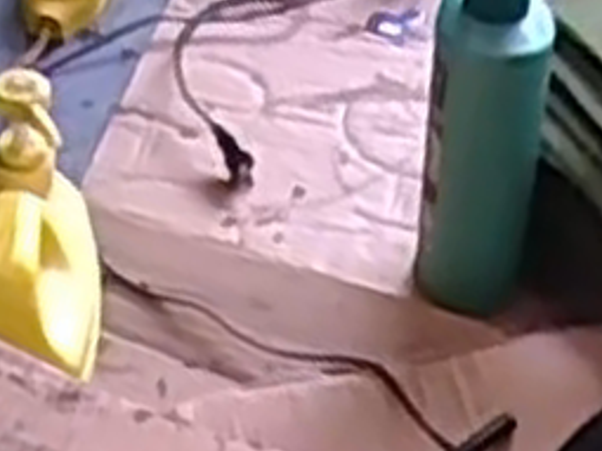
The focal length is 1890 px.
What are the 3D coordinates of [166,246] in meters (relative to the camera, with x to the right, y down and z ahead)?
(-0.082, 0.013, 1.154)

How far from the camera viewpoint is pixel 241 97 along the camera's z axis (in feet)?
4.301

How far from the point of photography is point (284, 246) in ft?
3.884

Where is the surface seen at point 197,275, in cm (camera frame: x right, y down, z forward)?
(-6.3, 3.0, 114.0)

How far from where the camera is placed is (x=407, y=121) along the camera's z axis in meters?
1.285

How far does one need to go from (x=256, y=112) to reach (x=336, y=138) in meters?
0.058

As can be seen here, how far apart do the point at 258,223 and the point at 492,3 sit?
0.236m

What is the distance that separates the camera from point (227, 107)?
129.9 cm

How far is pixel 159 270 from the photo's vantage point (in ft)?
3.734

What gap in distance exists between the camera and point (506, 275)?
1129 mm

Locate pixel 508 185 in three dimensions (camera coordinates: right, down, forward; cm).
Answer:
(11.8, -2.3, 109.7)

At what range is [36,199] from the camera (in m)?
0.877

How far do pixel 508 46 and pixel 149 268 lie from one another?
25.5 cm

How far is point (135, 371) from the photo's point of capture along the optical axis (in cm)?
108.6

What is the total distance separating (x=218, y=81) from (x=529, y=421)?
0.389 m

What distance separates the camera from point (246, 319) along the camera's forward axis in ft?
3.672

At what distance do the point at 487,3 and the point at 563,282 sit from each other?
6.69 inches
